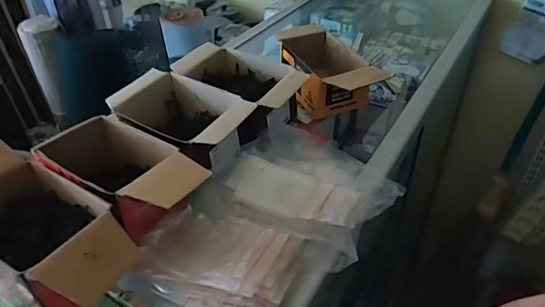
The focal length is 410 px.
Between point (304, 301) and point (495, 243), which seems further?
point (495, 243)

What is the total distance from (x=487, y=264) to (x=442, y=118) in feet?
1.84

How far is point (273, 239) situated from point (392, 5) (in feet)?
3.16

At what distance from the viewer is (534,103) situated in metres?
1.10

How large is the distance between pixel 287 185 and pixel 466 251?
4.149 ft

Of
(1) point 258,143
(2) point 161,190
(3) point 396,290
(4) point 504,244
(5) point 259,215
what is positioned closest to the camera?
(2) point 161,190

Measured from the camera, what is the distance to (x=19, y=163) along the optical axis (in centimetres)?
42.0

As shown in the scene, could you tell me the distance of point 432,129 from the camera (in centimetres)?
135.5

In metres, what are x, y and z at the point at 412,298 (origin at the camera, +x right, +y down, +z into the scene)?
(0.518, 0.538, 1.501)

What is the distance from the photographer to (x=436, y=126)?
1.34 m

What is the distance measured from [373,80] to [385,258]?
118.1 cm

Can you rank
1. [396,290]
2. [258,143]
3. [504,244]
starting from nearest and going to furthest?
[258,143] < [504,244] < [396,290]

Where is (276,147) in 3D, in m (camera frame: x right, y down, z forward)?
(0.005, -0.008, 0.539)

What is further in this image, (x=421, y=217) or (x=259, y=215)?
(x=421, y=217)

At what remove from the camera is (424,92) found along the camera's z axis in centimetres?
63.2

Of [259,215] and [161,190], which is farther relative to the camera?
[259,215]

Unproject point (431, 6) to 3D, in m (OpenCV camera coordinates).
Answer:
(0.422, -0.389, 1.072)

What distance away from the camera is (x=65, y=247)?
33.2 centimetres

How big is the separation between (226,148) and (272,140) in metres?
0.08

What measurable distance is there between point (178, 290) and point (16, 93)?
95.23 inches

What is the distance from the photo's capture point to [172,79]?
538 millimetres

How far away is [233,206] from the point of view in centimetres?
42.7

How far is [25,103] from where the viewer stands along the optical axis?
2372 mm
